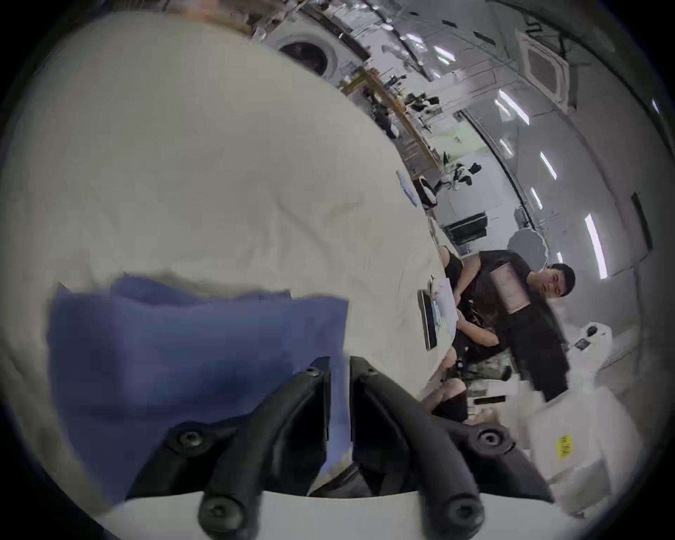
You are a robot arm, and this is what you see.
Query: Pick the farther one: the point at column 214, row 198 or the point at column 171, row 341.
Result: The point at column 214, row 198.
Query: In terms of distance from the camera, by what margin does the point at column 432, row 143 exceed the point at column 357, row 327 in cm?
Result: Roughly 385.8 centimeters.
Query: Compare the depth of the point at column 212, row 391 and the point at column 362, row 169. Which is farther?
Result: The point at column 362, row 169.
Query: please estimate depth for the point at column 294, row 186
I need it in cm.
Result: Roughly 25.3 centimeters.
